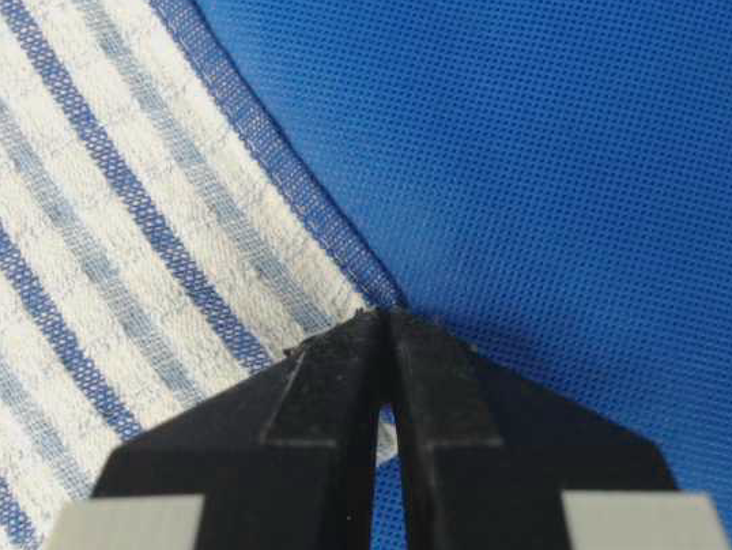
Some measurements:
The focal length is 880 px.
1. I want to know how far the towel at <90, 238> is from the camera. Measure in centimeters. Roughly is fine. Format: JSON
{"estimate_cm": 16}
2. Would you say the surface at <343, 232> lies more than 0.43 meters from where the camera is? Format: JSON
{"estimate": false}
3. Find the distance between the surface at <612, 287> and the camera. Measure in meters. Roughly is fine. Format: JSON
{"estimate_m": 0.15}
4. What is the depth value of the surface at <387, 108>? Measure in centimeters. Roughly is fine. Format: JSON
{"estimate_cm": 16}
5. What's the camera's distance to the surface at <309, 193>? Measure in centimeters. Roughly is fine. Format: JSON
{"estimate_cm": 16}
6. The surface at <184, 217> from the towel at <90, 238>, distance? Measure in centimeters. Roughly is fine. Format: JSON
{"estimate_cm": 2}
